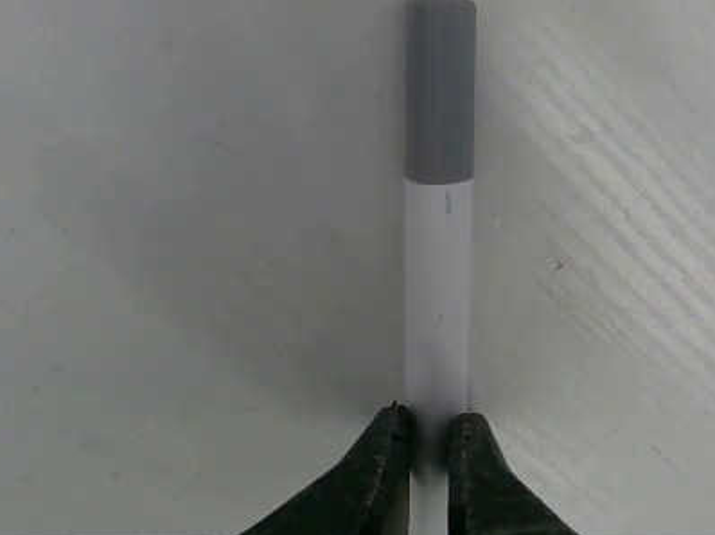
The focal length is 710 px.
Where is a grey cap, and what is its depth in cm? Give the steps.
Position in the image: (441, 20)
Endpoints: (407, 90), (474, 91)
Apparent size = √((474 - 407)² + (91 - 90)²) = 67 px
Physical size ≈ 1.2 cm
Depth = focal length × physical size / apparent size = 710 × 1.2 / 67 = 12.7 cm
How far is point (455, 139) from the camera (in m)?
0.128
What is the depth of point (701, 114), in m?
0.130
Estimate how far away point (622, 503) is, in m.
0.163
